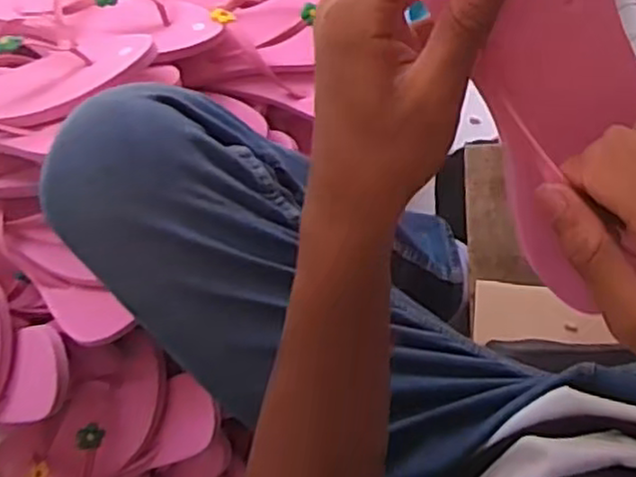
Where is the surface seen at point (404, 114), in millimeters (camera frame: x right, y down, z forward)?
(34, -47, 264)

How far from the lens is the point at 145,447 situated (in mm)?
722

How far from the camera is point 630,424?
0.44m

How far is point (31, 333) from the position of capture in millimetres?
647

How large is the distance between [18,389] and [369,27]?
509 millimetres

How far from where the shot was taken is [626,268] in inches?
10.23

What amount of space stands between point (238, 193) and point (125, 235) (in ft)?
0.21

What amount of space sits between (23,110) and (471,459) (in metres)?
0.42

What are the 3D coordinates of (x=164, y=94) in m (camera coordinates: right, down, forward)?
(-0.087, -0.088, 0.439)

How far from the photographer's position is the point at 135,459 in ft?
2.36

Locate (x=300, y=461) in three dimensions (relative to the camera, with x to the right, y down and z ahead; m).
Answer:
(-0.004, 0.104, 0.365)

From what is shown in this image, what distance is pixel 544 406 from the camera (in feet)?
1.54

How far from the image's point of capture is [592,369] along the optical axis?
479mm

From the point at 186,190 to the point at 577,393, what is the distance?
0.28 metres

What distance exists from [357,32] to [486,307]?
0.45m

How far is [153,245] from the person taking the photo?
0.42m

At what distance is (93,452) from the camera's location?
0.71m
